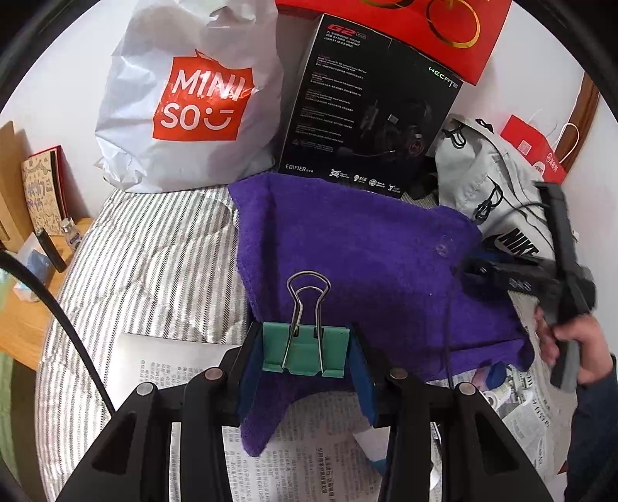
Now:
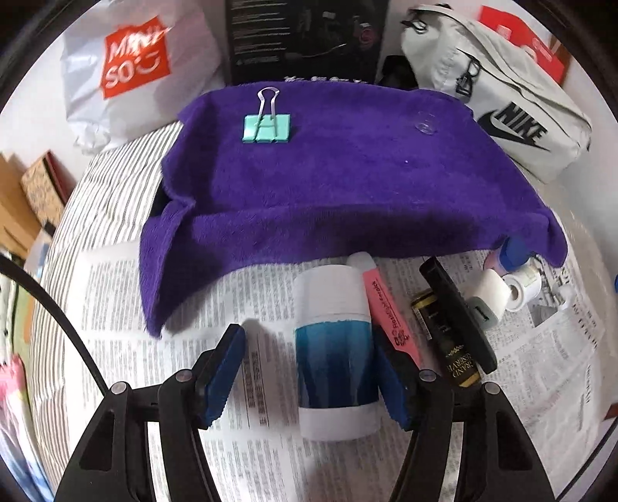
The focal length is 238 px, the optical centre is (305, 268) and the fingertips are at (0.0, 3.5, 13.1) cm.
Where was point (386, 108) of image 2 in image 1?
[416, 230]
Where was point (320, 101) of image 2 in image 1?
[366, 215]
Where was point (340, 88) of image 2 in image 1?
[385, 204]
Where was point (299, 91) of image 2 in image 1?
[350, 201]
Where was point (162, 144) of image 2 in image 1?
[205, 215]
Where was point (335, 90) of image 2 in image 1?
[381, 207]
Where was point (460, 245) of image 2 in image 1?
[456, 368]
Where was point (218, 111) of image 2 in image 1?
[277, 205]
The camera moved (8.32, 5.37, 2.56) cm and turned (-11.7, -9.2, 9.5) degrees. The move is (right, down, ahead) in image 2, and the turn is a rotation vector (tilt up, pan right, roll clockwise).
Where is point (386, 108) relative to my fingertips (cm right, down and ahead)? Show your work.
Same point in image 1: (416, 230)
Lens distortion: too large to triangulate
Depth ≈ 22.5 cm
Right of the camera ≈ 9.7 cm
Down from the camera ≈ -19.1 cm
Offset = (right, down, depth) − fingertips = (9.7, -19.1, 22.5) − (0.0, 3.5, 13.1) = (9.7, -22.6, 9.4) cm
Would the fingertips close on that exact spot? no
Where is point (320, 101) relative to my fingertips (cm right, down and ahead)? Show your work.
Same point in image 1: (366, 215)
Lens distortion: noticeable, but triangulation still works here
With the camera's turn undone = (366, 215) rotated by (11.7, 9.2, -9.5) degrees = (400, 142)
Parallax in x = 400 − 320 = 80 px
Pixels from centre = 400 − 305 = 95 px
Depth = (focal length × move right − pixels from centre × move ahead) ÷ parallax = (238 × 8.32 − 95 × 2.56) ÷ 80 = (1980.16 − 243.2) ÷ 80 = 1736.96 ÷ 80 = 21.7 cm
Right of the camera ≈ 1.7 cm
Down from the camera ≈ -18.6 cm
Offset = (right, down, depth) − fingertips = (1.7, -18.6, 21.7) − (0.0, 3.5, 13.1) = (1.7, -22.1, 8.6) cm
Would the fingertips close on that exact spot? no
